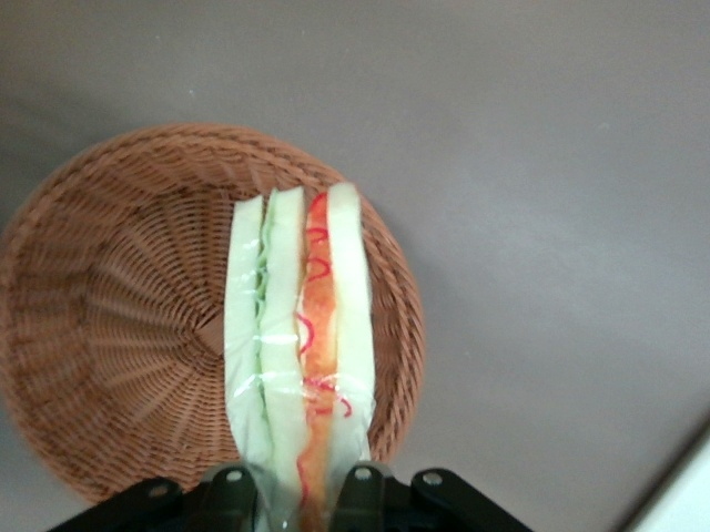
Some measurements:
Locate the wrapped sandwich with one point.
(297, 355)

Please give distance of the spot at (83, 92) from the spot at (341, 99).
18.6 cm.

Is a wicker basket in the frame?
Yes.

